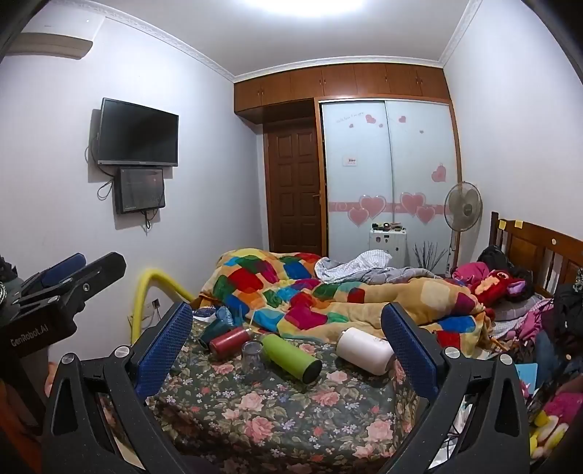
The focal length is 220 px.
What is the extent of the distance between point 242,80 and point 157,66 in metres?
1.327

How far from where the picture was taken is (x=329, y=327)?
0.767m

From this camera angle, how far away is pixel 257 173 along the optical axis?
10.249ft

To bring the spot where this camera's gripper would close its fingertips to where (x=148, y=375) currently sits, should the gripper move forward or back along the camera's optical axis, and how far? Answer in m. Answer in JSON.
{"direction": "back", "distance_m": 0.058}

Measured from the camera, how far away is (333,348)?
55.2 centimetres

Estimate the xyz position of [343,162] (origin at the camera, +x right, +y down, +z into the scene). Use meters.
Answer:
(0.619, -0.821, 2.209)

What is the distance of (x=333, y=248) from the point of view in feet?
7.953

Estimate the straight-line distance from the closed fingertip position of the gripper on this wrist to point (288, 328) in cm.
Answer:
72.8

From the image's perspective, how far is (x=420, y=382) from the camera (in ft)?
0.221

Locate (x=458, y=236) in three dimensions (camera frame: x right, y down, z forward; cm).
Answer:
(179.6, -4.6, 181.4)

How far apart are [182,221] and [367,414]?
1842mm

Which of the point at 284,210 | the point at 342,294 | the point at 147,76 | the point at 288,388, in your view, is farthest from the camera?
the point at 284,210

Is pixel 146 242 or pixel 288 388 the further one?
pixel 146 242

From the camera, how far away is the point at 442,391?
1.87 inches

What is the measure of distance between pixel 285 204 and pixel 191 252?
1644 millimetres

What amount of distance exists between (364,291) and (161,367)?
974 millimetres

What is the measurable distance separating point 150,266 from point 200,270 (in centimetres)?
60.7

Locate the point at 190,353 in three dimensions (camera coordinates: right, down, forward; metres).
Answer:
(-0.296, 0.351, 0.600)

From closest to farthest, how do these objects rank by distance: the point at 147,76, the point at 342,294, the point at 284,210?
1. the point at 342,294
2. the point at 147,76
3. the point at 284,210

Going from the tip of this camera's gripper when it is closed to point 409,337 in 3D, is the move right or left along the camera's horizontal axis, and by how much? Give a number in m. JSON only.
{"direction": "right", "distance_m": 0.056}

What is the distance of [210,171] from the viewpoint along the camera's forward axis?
2114 mm

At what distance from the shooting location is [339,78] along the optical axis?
194.3 cm

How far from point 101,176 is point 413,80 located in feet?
9.633

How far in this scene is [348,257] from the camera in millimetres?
2383

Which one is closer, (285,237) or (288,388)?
(288,388)

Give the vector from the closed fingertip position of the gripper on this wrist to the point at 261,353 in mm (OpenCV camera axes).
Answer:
(-53, 218, 338)
